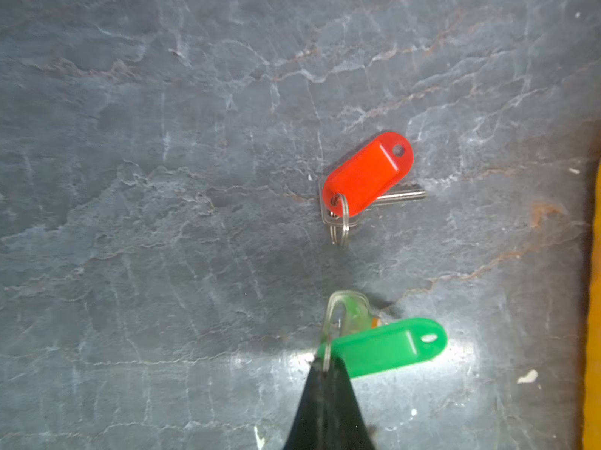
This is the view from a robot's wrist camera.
<question>What's the span of the red-tagged key at pixel 374,169 along its longest direction?</question>
<answer>50 mm</answer>
<question>I'm about to grab the red-tagged key at pixel 374,169. How wide is it?</question>
<answer>22 mm</answer>
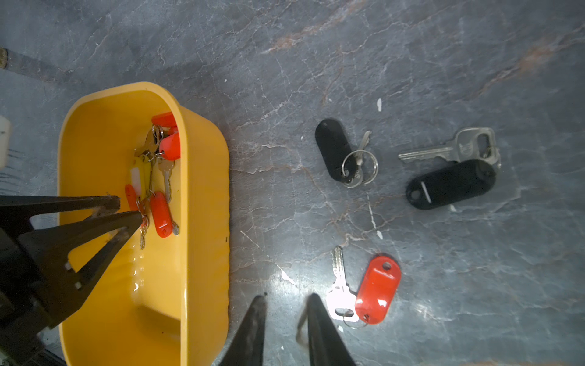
<question>What's the span of the black tag at pixel 330,136 along its longest direction?</question>
<answer>51 mm</answer>
<question>I'm about to grab the black tag at pixel 330,136. How wide is it?</question>
<answer>22 mm</answer>
